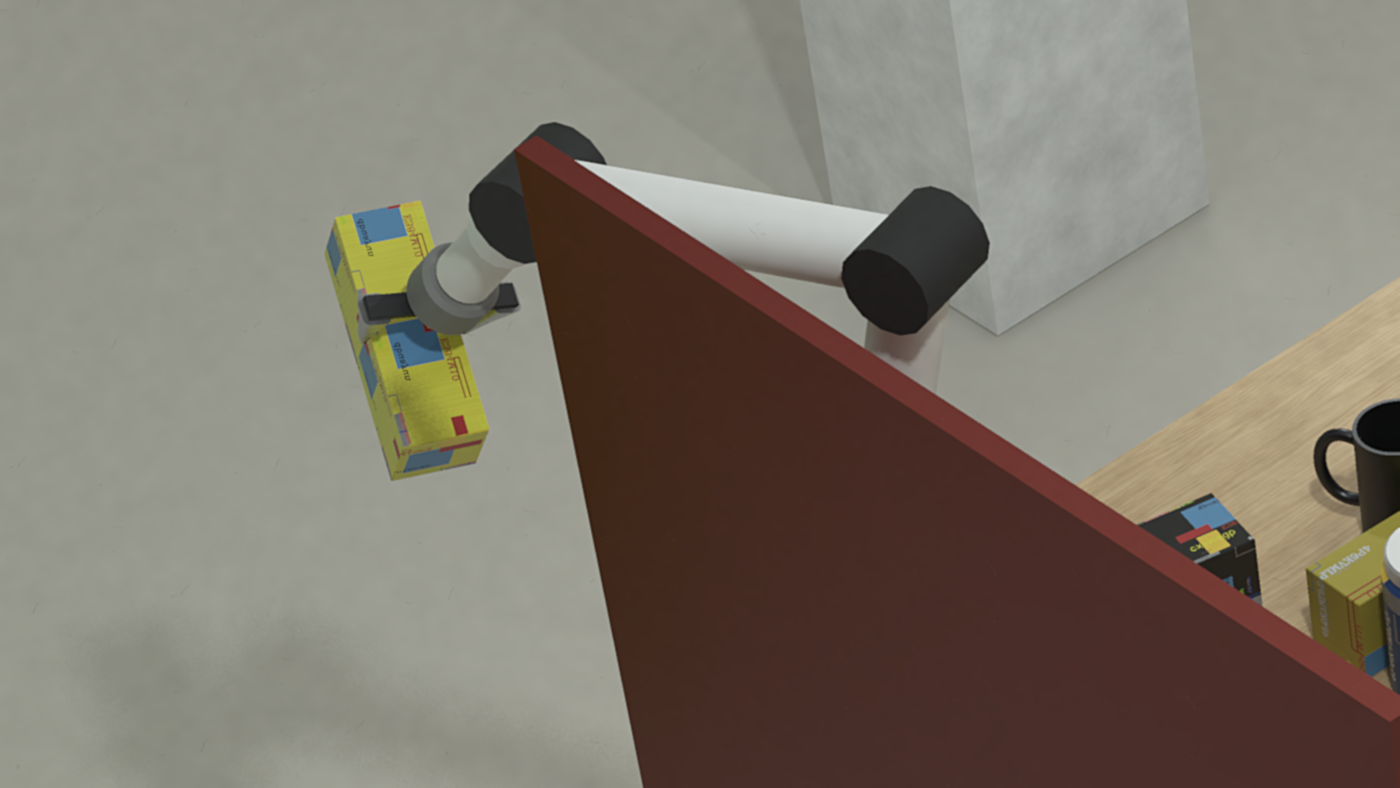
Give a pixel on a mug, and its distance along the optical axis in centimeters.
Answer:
(1370, 462), 449.1 centimeters

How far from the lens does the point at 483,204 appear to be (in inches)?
176.03

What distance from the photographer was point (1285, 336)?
20.090 ft

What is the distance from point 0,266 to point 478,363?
59.0 cm

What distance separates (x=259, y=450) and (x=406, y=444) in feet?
5.300

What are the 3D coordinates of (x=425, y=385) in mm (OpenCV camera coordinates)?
(-209, -6, 4642)

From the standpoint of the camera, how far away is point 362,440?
20.367 ft

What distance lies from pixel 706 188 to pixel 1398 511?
0.578 metres

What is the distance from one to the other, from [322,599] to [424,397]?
1404mm

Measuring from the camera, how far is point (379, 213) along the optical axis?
4691 mm

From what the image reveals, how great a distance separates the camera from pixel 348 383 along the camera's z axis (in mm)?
6286

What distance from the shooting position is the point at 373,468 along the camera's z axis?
6169mm

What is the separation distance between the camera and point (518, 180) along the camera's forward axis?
4.446 meters

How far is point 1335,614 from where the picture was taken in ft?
14.547

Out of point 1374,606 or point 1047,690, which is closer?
point 1047,690

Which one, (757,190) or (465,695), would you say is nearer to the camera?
(465,695)

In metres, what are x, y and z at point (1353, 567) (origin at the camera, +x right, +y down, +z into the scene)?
(0.475, 0.126, 4.431)

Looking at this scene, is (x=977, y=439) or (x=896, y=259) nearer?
(x=977, y=439)
